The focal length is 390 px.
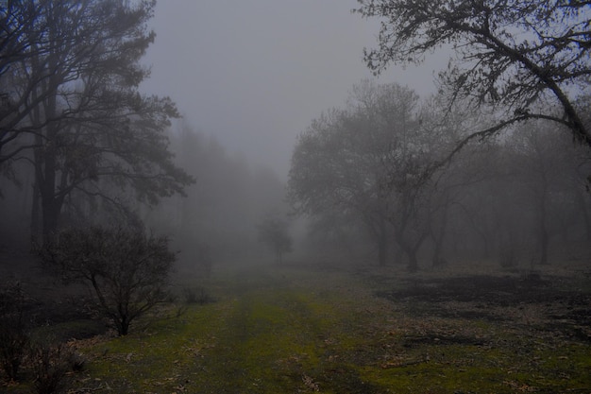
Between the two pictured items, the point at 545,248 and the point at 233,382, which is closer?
the point at 233,382

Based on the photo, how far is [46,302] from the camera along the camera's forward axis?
14.4 m

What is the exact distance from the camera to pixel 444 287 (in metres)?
17.9

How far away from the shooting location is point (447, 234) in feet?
145

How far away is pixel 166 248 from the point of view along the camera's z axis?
35.6 ft

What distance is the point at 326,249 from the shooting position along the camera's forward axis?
175 feet

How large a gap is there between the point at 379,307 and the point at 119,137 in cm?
1561

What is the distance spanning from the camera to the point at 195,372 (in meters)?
7.48

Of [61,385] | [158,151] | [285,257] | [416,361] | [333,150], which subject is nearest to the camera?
[61,385]

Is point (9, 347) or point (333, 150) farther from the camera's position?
point (333, 150)

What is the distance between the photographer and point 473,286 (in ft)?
57.5

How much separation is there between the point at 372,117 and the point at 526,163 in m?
11.7

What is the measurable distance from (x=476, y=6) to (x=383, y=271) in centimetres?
2121

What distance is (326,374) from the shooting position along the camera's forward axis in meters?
7.26

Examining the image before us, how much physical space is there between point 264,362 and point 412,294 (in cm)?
995

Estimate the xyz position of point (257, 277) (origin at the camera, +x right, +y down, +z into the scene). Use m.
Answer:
(-2.81, 5.89, 28.66)

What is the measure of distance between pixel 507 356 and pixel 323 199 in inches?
1070

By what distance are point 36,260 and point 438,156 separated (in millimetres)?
23695

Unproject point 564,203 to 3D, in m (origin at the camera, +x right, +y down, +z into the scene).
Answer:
(26.99, 0.66, 39.25)

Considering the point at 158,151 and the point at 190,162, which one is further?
the point at 190,162

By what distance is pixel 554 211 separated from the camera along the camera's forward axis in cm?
3959

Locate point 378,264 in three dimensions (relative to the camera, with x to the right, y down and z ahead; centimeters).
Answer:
(739, 600, 3494)

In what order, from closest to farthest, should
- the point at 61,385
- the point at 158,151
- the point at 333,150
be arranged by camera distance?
the point at 61,385 → the point at 158,151 → the point at 333,150
